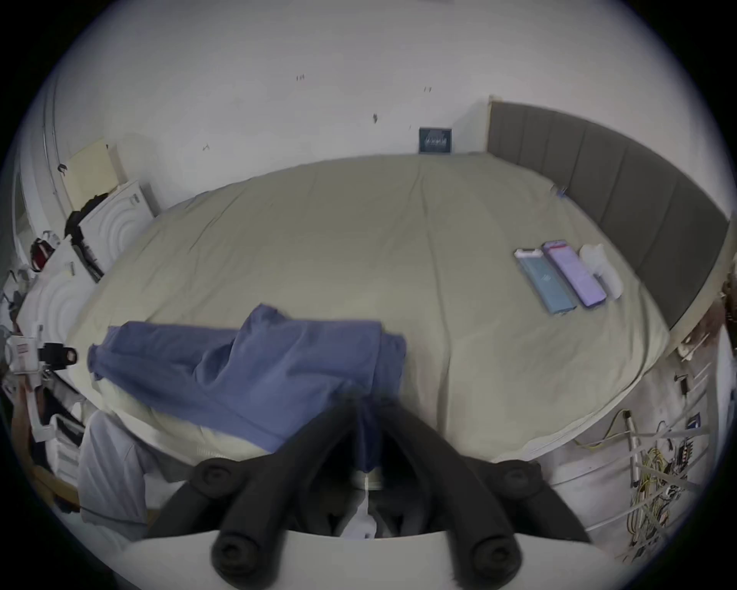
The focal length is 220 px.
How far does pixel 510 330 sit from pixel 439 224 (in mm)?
250

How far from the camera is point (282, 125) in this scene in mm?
823

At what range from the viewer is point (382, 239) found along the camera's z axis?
1.240 ft

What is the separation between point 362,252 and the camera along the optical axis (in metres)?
0.355

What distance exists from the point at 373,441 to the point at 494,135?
105.6 cm

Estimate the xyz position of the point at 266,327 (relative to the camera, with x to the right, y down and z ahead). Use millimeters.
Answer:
(-114, 36, 223)

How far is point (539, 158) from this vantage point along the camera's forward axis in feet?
1.490

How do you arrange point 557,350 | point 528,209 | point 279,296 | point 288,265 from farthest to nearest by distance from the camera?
point 528,209 → point 288,265 → point 279,296 → point 557,350

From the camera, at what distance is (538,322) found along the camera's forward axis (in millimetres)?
237

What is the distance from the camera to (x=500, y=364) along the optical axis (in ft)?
0.690

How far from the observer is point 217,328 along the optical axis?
0.260 m

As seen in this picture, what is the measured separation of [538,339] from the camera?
22.0cm

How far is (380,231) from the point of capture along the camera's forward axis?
0.396m

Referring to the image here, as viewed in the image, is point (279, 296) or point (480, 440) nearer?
point (480, 440)

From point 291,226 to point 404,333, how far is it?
1.121 ft

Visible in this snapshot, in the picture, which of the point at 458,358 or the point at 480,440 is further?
the point at 458,358

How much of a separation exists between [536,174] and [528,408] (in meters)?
0.704

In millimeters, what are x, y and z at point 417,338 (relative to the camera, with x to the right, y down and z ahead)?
(55, 50, 242)

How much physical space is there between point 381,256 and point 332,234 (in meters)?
0.116

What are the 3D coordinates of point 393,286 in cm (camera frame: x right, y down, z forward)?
(3.5, -1.2, 30.1)

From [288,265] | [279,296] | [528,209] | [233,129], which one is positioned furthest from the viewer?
[233,129]

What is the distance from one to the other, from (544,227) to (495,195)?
17.6cm

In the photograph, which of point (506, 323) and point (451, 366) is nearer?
point (451, 366)
